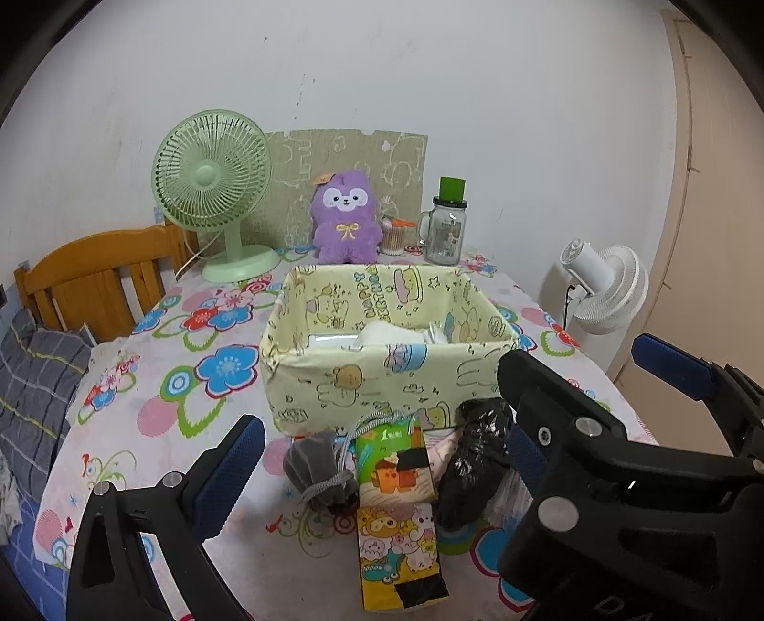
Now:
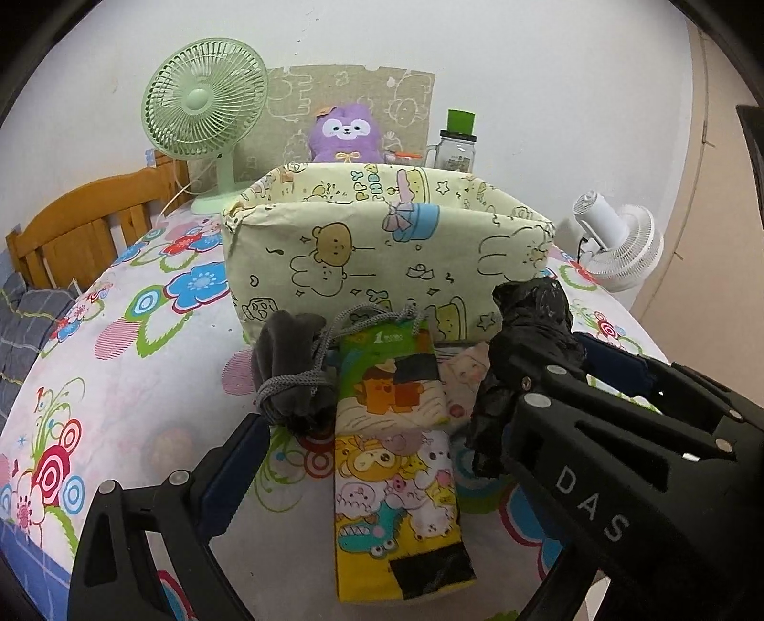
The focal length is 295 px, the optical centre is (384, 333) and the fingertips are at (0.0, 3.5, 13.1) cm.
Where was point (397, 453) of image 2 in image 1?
[398, 519]
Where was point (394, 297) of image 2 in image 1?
[393, 405]
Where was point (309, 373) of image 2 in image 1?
[339, 476]
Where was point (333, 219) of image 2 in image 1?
[348, 362]
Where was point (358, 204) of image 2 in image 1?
[367, 351]
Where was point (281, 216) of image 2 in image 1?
[309, 360]
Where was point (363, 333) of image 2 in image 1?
[373, 431]
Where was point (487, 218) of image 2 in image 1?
[464, 348]
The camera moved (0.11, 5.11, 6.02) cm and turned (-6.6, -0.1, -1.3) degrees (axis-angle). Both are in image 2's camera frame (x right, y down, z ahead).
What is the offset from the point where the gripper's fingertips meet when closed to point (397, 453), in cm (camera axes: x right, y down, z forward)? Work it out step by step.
Match in image 1: (398, 519)
Lens distortion: too large to triangulate
Estimated depth ≈ 11.9 cm
Right of the camera ≈ 0.6 cm
Down from the camera ≈ 5.1 cm
Offset = (right, down, depth) - fingertips = (0.6, 5.1, 11.9) - (0.0, 3.5, 13.1) = (0.6, 1.6, -1.2) cm
Is that point where the fingertips would close? maybe
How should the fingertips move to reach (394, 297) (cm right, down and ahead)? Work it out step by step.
Match in image 1: (393, 405)
Lens distortion: small
With the camera's turn undone = (393, 405) rotated by (6.6, 0.1, 1.3) degrees = (392, 370)
Parallax in y = 370 - 297 = 73 px
Pixels from centre = 370 - 333 = 37 px
Depth = (focal length · move down - pixels from centre · move ahead) / parallax = (295 · 5.11 - 37 · 6.02) / 73 = (1507.45 - 222.74) / 73 = 1284.71 / 73 = 17.6 cm
Right of the camera = (x - centre x) · depth / focal length = (394 - 384) · 17.6 / 295 = 0.6 cm
Down from the camera = (y - centre y) · depth / focal length = (297 - 333) · 17.6 / 295 = -2.1 cm
Offset = (right, down, depth) - fingertips = (0.6, -2.1, 17.6) - (0.0, 3.5, 13.1) = (0.6, -5.6, 4.5) cm
Is that point where the fingertips would close? no
